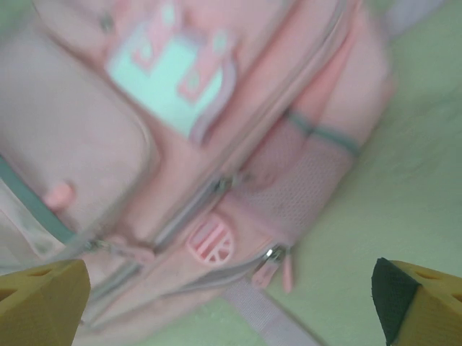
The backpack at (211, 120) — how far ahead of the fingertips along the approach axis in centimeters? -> 12.1 centimeters.
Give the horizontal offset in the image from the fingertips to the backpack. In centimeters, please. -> Left: 1.6 centimeters.
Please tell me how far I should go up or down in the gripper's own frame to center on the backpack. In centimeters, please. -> Up: 2.0 centimeters.
